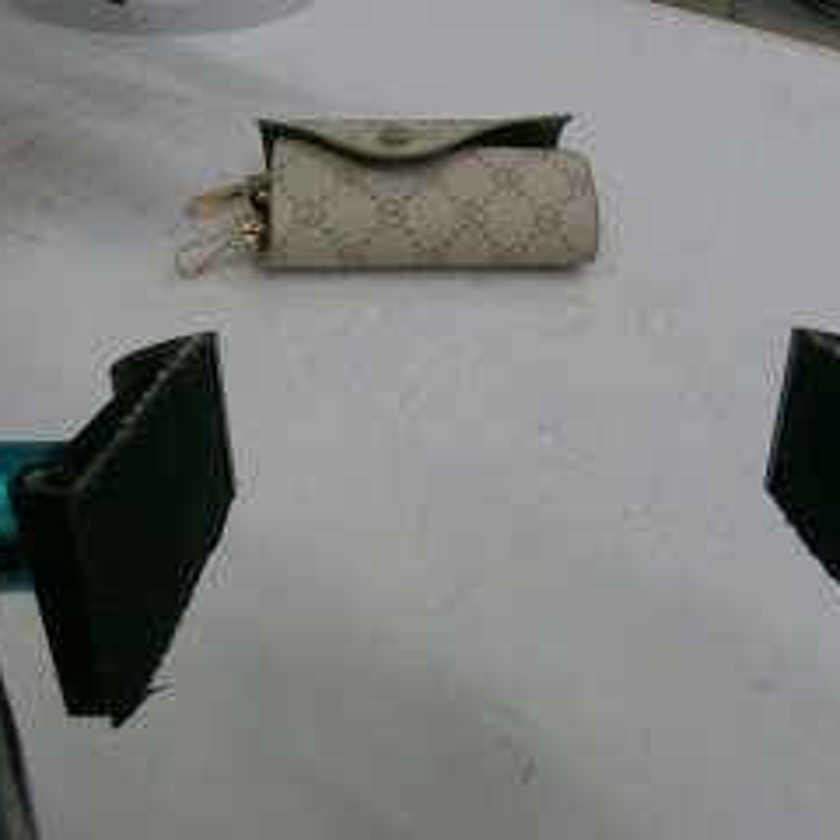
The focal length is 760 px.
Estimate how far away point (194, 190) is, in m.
0.260
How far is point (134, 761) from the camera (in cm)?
13.6
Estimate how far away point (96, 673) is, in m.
0.075
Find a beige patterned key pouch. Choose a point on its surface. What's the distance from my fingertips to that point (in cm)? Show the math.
Where the fingertips would meet: pixel (500, 463), depth ≈ 11.2 cm
Beige patterned key pouch: pixel (383, 194), depth ≈ 22.7 cm
Ahead = object depth − fingertip depth = 22.7 − 11.2 = 11.5 cm
Right of the fingertips ≈ -2.6 cm
Down from the fingertips ≈ -7.3 cm
Straight-line distance = √(ahead² + right² + down²) = √(11.5² + (-2.6)² + (-7.3)²) = 13.9 cm
